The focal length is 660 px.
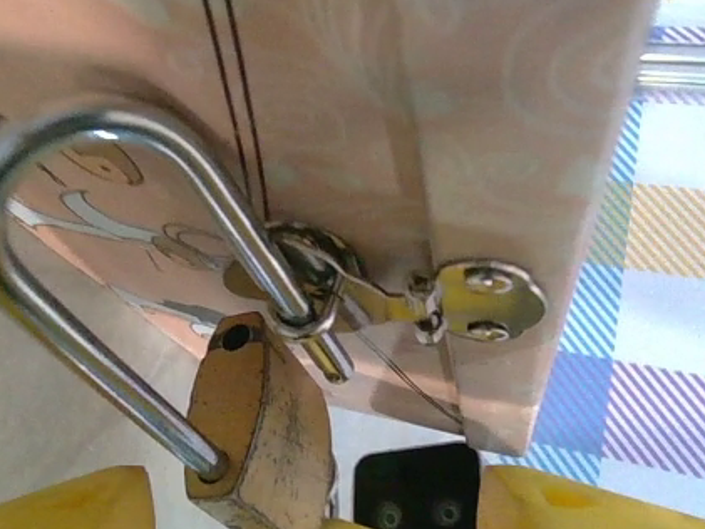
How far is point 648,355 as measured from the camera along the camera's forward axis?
62.0 cm

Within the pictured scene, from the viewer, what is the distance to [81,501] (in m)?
0.078

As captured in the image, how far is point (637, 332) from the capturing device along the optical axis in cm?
62.7

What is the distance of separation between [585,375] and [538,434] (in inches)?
2.75

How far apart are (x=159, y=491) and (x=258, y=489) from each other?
0.086 meters

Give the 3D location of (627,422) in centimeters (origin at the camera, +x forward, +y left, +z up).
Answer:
(60.8, -24.6, -14.2)

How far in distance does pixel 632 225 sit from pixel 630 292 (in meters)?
0.067

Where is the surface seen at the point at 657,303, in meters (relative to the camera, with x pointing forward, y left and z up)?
(0.630, -0.283, -0.036)

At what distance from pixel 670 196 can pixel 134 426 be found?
2.056ft

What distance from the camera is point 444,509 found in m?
0.200

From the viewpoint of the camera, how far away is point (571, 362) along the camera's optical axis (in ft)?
2.075

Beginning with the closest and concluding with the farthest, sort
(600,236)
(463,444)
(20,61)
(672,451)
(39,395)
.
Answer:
(20,61) < (39,395) < (463,444) < (672,451) < (600,236)

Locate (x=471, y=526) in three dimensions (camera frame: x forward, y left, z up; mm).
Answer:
(195, -34, -76)

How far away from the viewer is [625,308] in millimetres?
635

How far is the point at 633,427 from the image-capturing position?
1.989 feet

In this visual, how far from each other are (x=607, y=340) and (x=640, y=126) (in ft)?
0.728

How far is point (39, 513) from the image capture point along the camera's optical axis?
0.073 meters

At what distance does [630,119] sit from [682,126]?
0.157 ft

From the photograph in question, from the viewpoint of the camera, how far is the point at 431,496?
20.3cm

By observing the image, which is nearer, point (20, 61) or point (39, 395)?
point (20, 61)

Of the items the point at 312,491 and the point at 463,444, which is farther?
the point at 463,444

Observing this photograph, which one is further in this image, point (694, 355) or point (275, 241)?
point (694, 355)

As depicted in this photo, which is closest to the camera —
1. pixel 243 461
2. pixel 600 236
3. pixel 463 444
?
pixel 243 461
